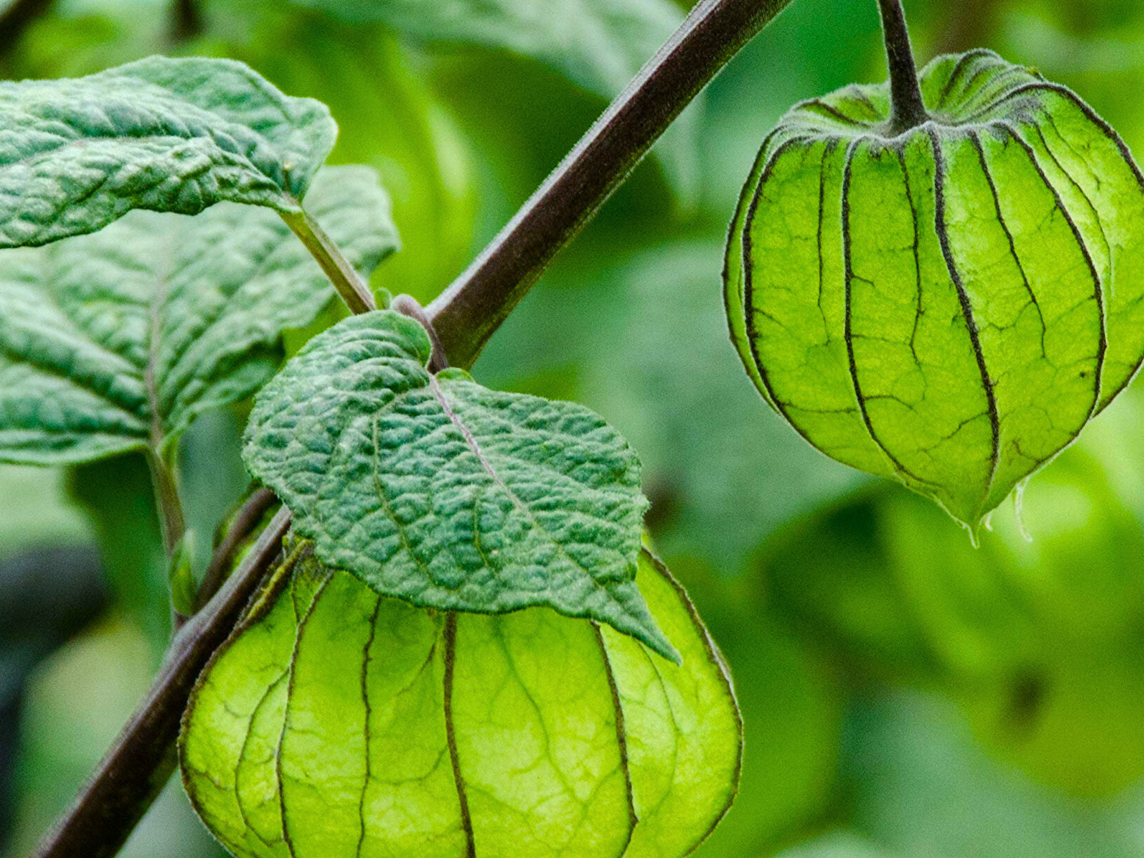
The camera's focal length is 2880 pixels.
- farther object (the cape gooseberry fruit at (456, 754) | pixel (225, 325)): Pixel (225, 325)
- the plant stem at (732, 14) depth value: 198 mm
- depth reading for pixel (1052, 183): 206 mm
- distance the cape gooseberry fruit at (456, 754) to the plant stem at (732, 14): 54 mm
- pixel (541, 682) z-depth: 198 mm
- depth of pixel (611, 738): 198 mm
